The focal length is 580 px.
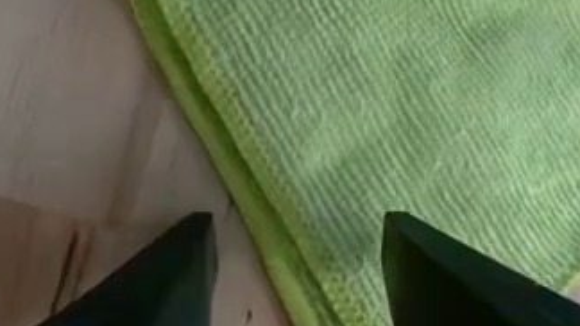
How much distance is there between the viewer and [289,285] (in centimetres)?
10.8

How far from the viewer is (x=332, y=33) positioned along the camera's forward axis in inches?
4.44

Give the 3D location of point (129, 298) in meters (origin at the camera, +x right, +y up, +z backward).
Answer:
(-0.020, -0.017, -0.071)

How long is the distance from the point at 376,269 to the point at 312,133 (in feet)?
0.095

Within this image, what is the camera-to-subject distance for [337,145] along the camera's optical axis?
0.112m

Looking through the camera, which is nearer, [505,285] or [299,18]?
[505,285]

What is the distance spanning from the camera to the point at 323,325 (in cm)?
11.0

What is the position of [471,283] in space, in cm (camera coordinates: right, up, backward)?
(2.3, -1.6, -7.8)

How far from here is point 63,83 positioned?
9.6cm

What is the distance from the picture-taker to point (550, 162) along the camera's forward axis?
0.433ft

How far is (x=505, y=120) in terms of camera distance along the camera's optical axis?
12.8 centimetres

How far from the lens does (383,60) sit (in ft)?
0.385

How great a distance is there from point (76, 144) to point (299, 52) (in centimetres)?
4.4

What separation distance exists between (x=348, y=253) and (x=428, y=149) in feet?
0.090

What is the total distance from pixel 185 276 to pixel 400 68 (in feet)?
0.208

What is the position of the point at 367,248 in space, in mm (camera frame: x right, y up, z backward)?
(15, -16, -113)

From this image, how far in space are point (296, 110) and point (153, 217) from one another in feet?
0.107

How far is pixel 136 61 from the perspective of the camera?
102 mm

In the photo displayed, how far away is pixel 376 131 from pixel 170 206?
42 mm

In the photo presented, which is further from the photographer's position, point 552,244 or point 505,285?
point 552,244

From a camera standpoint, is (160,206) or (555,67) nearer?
(160,206)
